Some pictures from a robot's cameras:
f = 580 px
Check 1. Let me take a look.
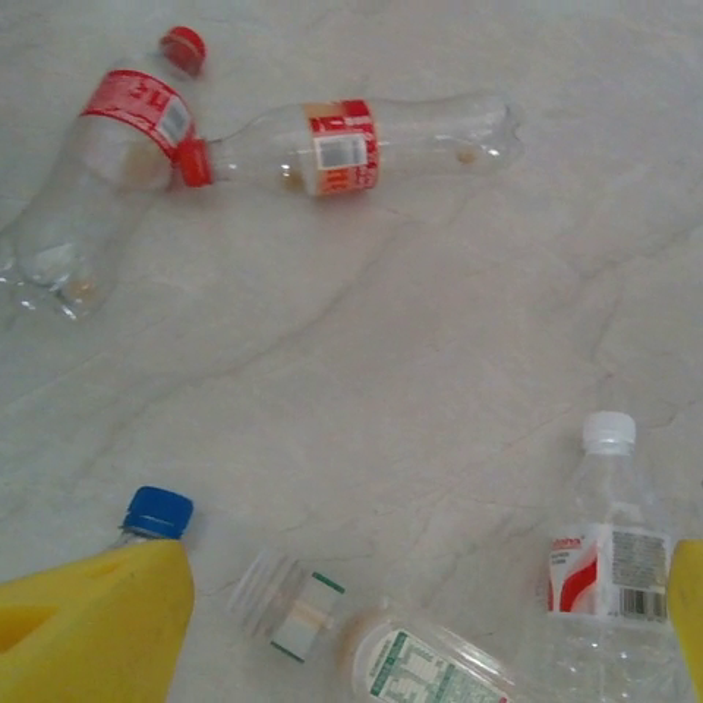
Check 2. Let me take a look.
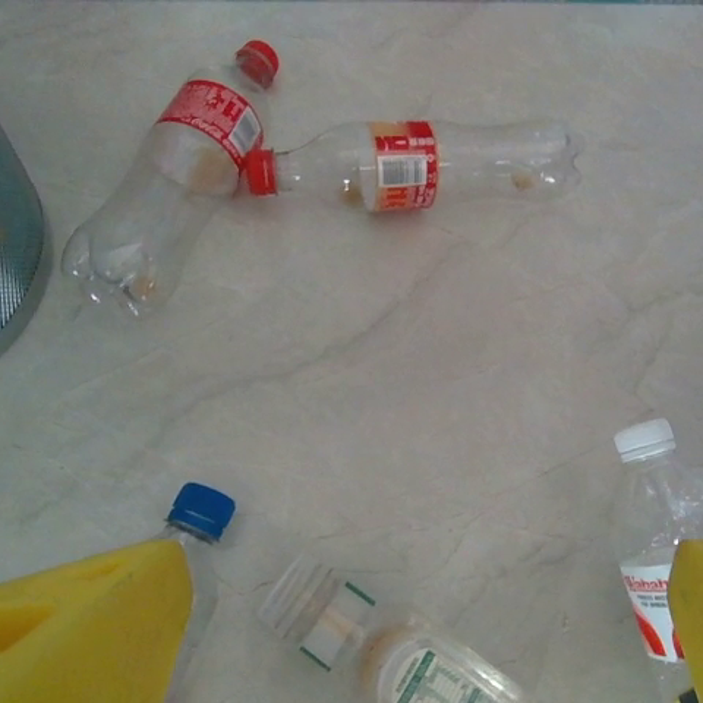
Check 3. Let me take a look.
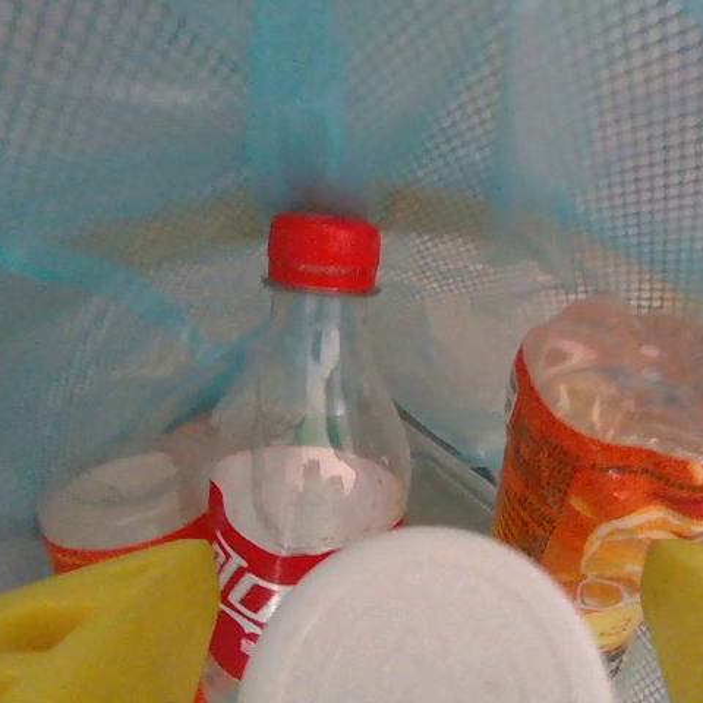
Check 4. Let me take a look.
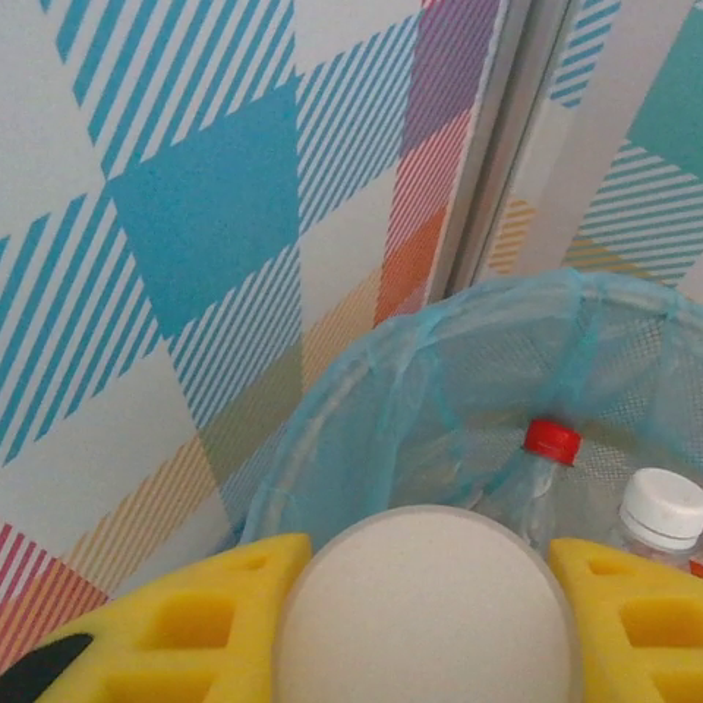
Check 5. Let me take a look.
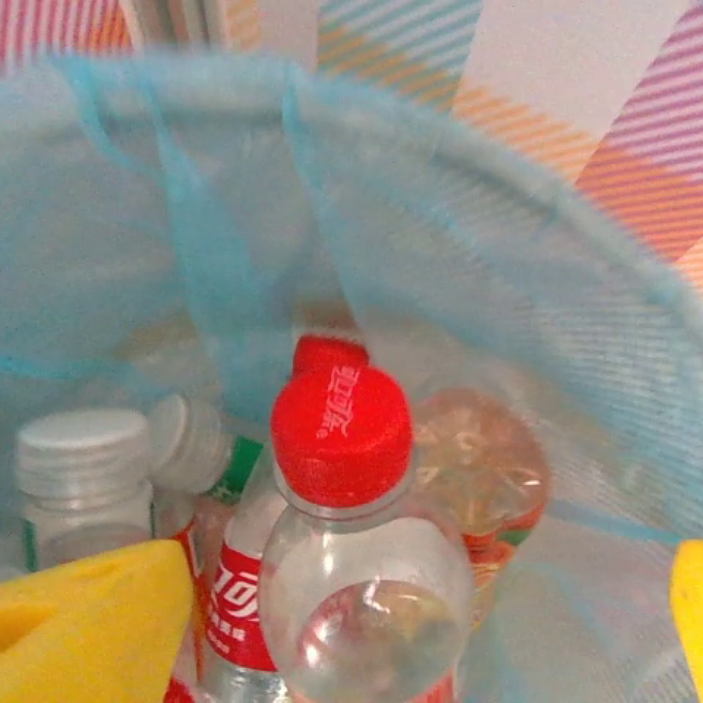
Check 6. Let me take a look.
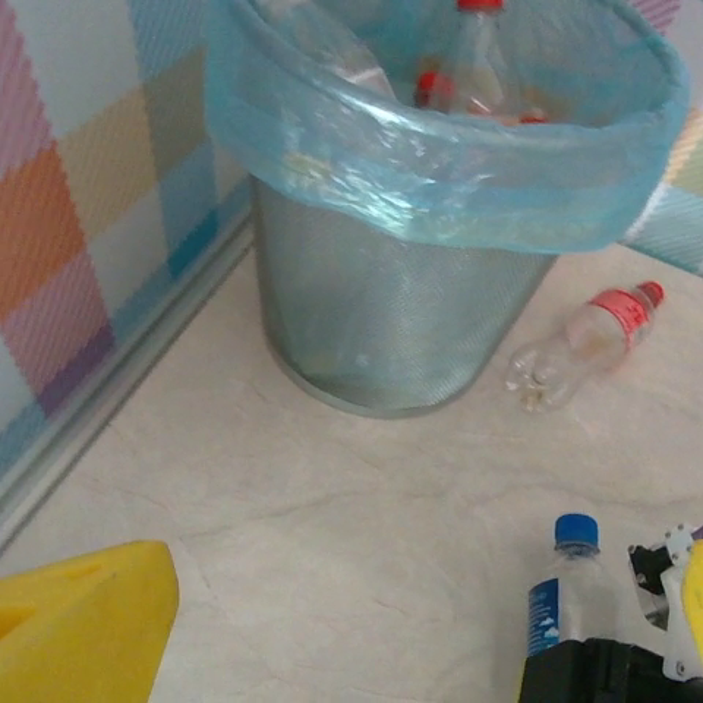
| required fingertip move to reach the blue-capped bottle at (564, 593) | 9cm right; 21cm down; 18cm forward |
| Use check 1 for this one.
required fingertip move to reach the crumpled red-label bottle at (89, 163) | 20cm left; 3cm up; 29cm forward |
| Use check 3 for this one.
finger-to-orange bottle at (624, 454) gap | 6cm |
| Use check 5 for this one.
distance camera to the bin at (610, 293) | 16cm |
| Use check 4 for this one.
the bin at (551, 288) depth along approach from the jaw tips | 17cm |
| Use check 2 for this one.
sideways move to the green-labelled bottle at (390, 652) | 2cm left |
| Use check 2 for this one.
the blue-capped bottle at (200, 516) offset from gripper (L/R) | 12cm left |
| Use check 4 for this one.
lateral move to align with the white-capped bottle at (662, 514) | 9cm right |
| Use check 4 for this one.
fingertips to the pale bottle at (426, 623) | 2cm |
